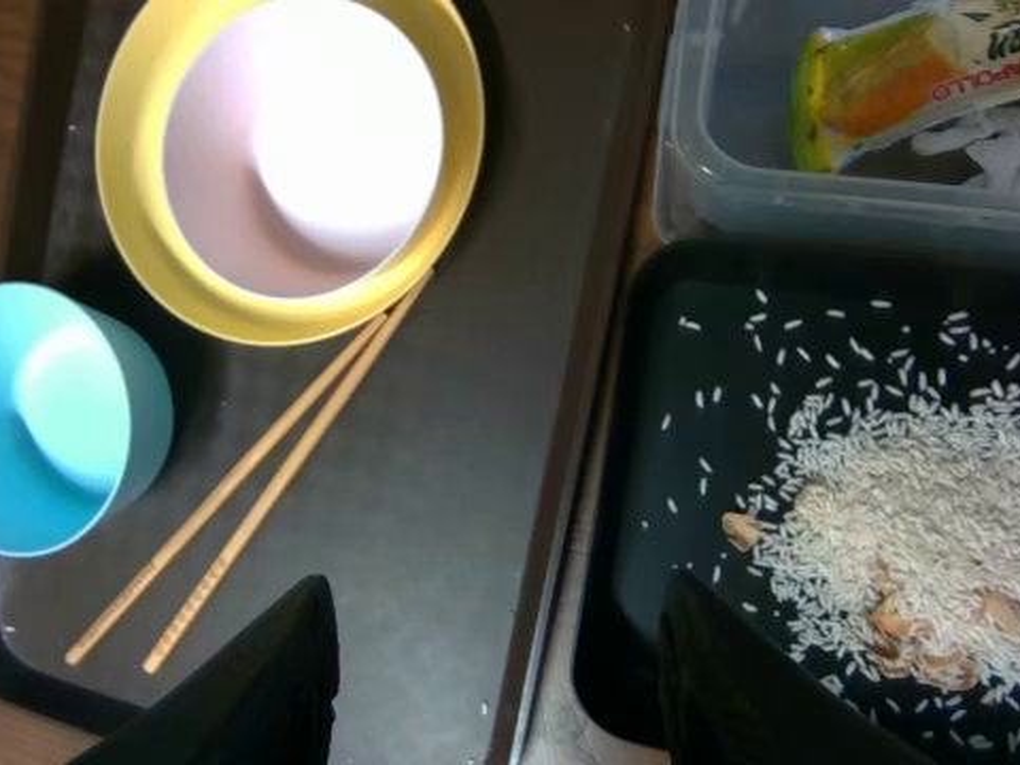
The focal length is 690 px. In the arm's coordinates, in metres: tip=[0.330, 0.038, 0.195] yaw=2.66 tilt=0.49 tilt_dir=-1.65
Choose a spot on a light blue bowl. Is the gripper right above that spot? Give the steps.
Light blue bowl: pixel (39, 411)
Spot straight below the gripper: (583, 473)
Error right in the picture ≈ -0.277 m
Error up in the picture ≈ 0.022 m
Picture right, in the arm's axes = (cos(yaw), sin(yaw)) = (cos(2.66), sin(2.66)) = (-0.886, 0.463)
Picture up, in the arm's axes = (-sin(yaw), cos(yaw)) = (-0.463, -0.886)
Move = error right * picture right + error up * picture up = -0.277 * (-0.886, 0.463) + 0.022 * (-0.463, -0.886) = (0.235, -0.148) m
Goal = tip + move = (0.330, 0.038) + (0.235, -0.148) = (0.565, -0.110) m
Length of the move = sqrt(0.235^2 + (-0.148)^2) = 0.278 m
Lined up (within 0.02 m)? 0.278 >= 0.02, so no
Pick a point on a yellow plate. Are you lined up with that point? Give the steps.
Yellow plate: pixel (162, 56)
Spot straight below the gripper: (583, 473)
Error right in the picture ≈ -0.195 m
Error up in the picture ≈ 0.190 m
Picture right, in the arm's axes = (cos(yaw), sin(yaw)) = (cos(2.66), sin(2.66)) = (-0.886, 0.463)
Picture up, in the arm's axes = (-sin(yaw), cos(yaw)) = (-0.463, -0.886)
Move = error right * picture right + error up * picture up = -0.195 * (-0.886, 0.463) + 0.190 * (-0.463, -0.886) = (0.085, -0.259) m
Goal = tip + move = (0.330, 0.038) + (0.085, -0.259) = (0.415, -0.221) m
Length of the move = sqrt(0.085^2 + (-0.259)^2) = 0.273 m
Lined up (within 0.02 m)? 0.273 >= 0.02, so no
